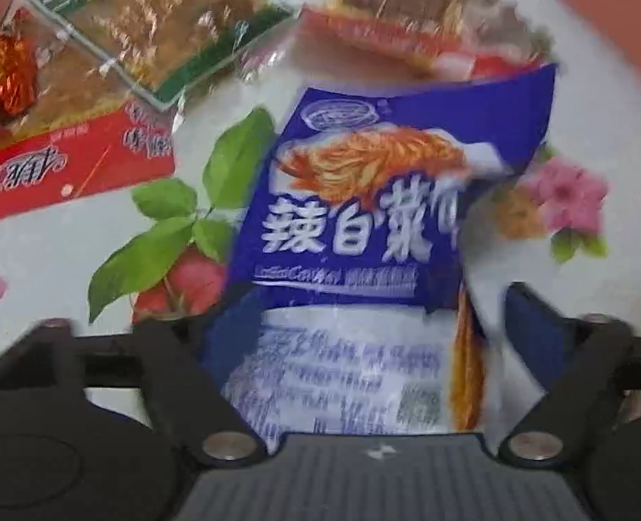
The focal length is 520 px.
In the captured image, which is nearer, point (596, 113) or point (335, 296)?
point (335, 296)

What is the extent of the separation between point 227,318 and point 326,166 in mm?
71

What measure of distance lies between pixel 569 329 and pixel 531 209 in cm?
10.6

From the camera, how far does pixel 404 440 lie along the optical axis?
0.214 feet

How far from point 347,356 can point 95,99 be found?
169 mm

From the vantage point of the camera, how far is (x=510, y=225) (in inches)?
7.65

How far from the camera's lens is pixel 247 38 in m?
0.239

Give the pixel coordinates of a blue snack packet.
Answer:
(378, 220)

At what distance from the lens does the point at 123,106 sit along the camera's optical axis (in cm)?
22.5

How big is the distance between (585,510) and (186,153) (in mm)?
200

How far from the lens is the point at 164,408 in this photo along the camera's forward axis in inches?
2.94

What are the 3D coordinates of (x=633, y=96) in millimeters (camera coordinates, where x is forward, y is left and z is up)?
(225, -163, 81)

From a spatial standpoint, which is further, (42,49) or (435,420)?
(42,49)

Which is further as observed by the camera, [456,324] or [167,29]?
[167,29]

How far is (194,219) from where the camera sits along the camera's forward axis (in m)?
0.200

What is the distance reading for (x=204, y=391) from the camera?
79mm

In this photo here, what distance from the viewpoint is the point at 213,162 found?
0.211 metres

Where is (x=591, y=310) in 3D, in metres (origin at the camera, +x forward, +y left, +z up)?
(0.177, -0.101, -0.022)
